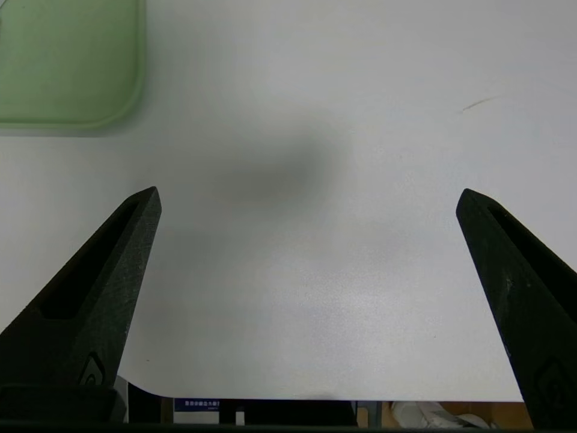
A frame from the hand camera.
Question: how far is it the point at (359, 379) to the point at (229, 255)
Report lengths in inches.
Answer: approx. 4.5 in

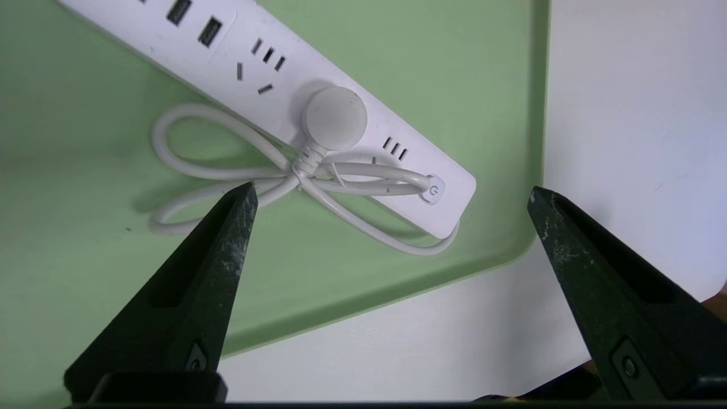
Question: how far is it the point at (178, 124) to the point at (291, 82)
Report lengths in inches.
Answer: approx. 2.6 in

